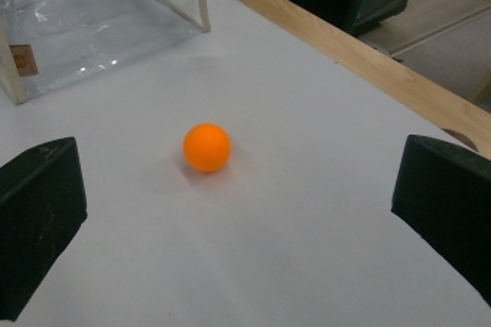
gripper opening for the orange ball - 37 millimeters
